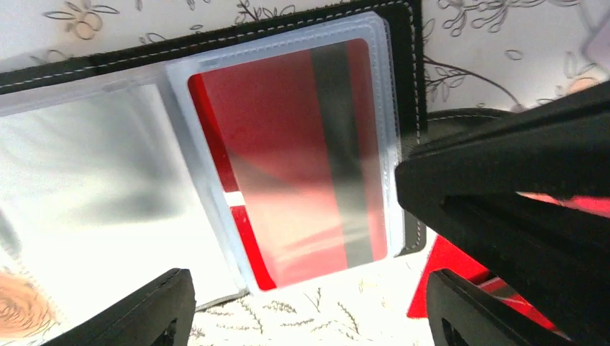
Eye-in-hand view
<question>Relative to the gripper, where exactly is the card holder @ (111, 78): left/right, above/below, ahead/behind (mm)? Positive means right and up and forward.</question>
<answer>(-61, 58, 23)</answer>
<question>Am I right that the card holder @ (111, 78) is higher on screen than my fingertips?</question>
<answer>yes</answer>
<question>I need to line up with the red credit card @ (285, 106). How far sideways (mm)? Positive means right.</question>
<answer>-9</answer>
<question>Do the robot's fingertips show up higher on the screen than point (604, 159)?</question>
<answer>no</answer>
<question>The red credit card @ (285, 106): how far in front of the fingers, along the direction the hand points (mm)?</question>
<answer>23</answer>
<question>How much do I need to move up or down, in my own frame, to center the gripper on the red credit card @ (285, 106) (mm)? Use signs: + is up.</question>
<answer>49</answer>
